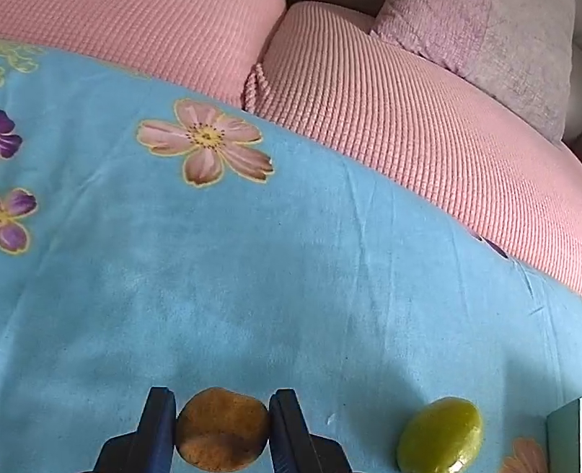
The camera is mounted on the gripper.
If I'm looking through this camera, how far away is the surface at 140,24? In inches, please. 15.0 inches.
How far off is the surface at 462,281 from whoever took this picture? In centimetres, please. 30.9 centimetres.
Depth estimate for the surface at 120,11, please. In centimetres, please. 38.2 centimetres.
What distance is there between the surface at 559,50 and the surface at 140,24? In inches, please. 28.4 inches.
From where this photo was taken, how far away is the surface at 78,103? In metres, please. 0.253 metres.
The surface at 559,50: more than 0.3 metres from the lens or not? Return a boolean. True
